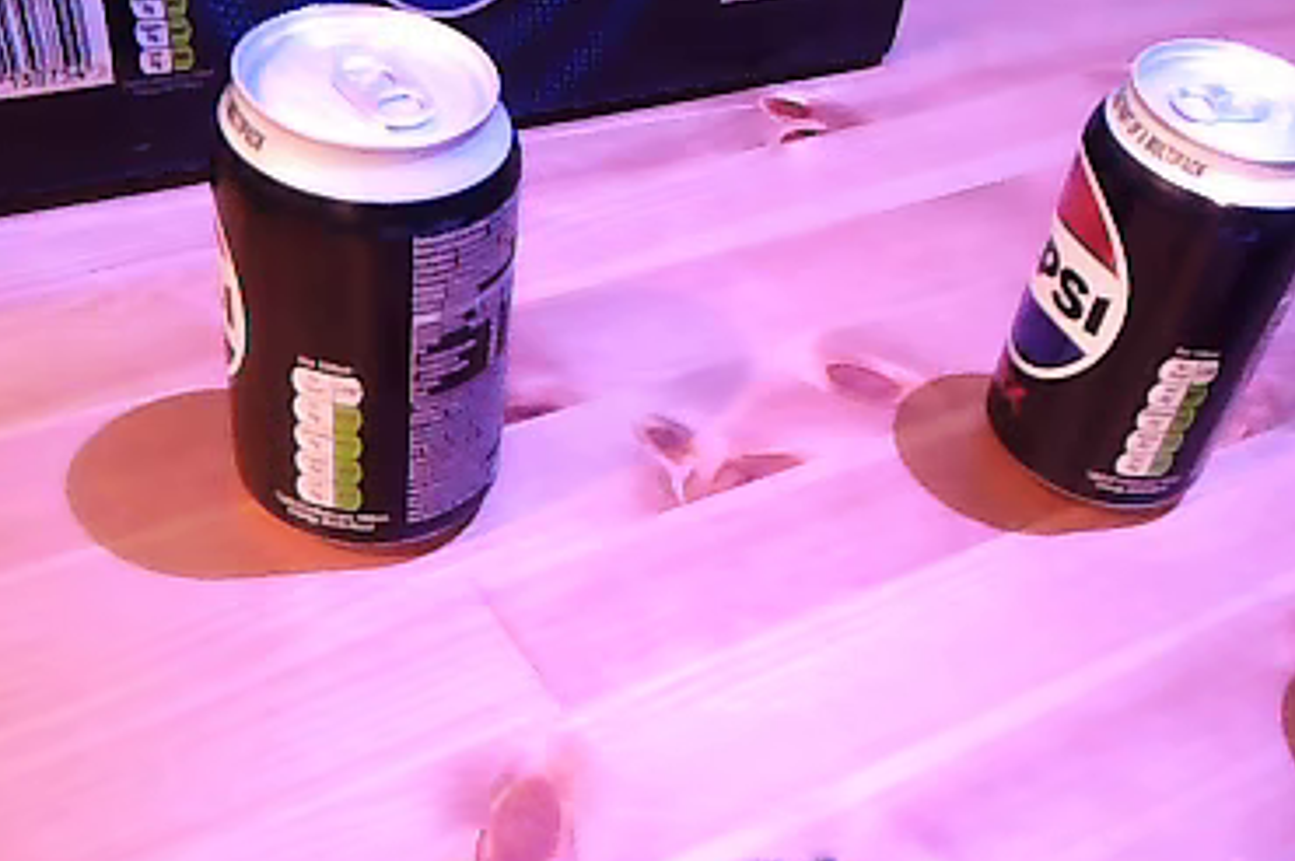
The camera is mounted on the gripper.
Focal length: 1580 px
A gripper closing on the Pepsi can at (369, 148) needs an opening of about 0.06 metres.
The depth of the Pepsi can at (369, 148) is 0.31 metres.
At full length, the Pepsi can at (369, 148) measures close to 0.12 metres.
